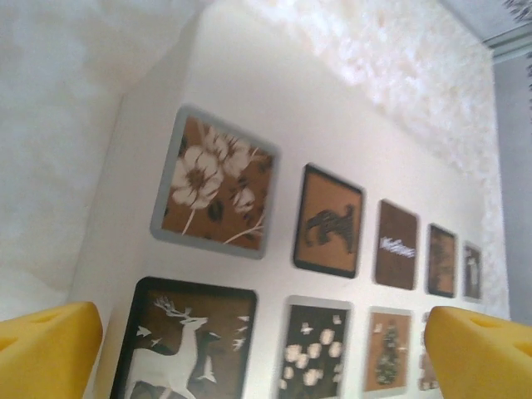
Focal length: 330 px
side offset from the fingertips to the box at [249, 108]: 0.5 centimeters left.
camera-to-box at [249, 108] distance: 10.7 centimeters.
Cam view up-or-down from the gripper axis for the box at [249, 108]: Up.
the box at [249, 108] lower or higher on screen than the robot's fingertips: Higher.
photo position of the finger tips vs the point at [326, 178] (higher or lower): Lower.
